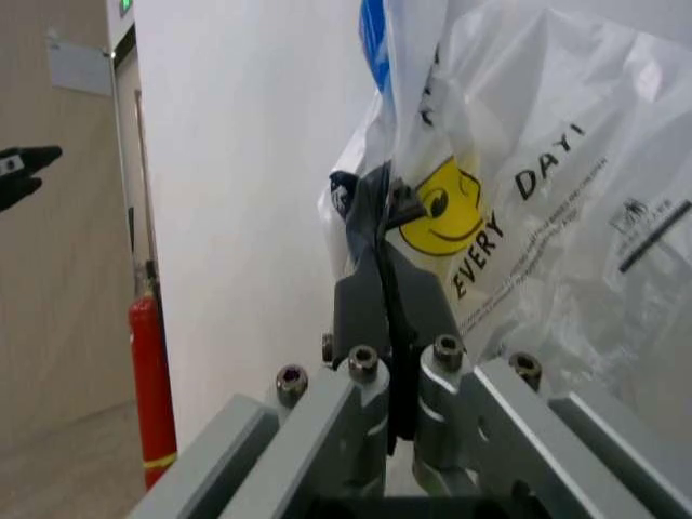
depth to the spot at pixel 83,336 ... 1.85 metres
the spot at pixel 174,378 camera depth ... 0.90 metres
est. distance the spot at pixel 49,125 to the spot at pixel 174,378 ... 1.55 metres
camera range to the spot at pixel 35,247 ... 1.72 metres
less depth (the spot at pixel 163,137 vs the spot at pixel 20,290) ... the spot at pixel 163,137
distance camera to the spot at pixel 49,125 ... 1.76 metres
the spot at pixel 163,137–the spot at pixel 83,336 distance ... 1.45 metres
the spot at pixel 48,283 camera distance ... 1.75 metres
